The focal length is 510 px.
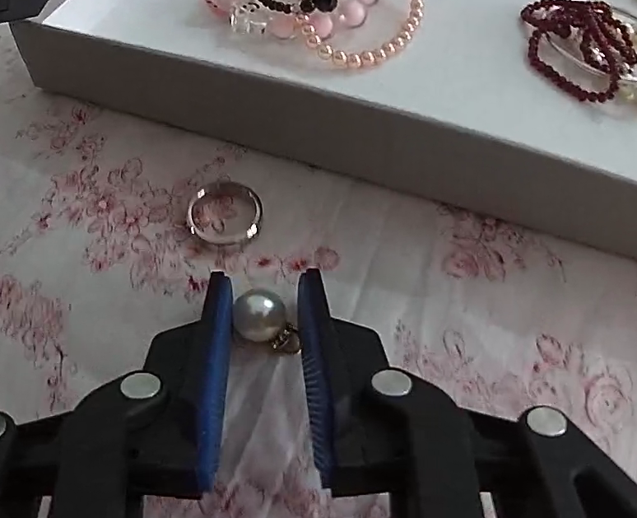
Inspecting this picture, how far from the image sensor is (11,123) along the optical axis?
159 millimetres

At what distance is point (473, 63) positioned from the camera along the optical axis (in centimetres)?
18.1

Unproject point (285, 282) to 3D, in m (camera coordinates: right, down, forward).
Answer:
(-0.009, 0.006, 0.136)

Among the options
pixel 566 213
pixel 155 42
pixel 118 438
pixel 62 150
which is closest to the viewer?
pixel 118 438

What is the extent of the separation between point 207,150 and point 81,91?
0.172 ft

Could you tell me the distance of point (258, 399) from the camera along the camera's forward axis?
12.1 cm

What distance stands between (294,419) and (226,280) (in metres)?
0.037

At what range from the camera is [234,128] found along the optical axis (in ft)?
0.484

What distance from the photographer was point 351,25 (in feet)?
0.587

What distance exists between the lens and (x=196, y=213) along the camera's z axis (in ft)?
0.475

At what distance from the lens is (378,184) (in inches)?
5.88

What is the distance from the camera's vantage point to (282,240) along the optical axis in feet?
0.466

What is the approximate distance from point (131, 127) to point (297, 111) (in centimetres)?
6.5

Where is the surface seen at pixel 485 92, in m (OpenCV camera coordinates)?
(0.063, -0.059, 0.173)

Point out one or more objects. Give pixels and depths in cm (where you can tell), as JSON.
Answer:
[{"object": "tray", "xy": [430, 141], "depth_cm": 12.5}, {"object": "pearl earring", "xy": [256, 314], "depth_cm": 12.3}, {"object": "dark red bead strand", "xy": [569, 44]}, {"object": "silver ring", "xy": [226, 211]}]

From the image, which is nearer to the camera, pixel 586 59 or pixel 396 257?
pixel 396 257

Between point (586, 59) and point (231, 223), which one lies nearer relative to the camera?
point (231, 223)
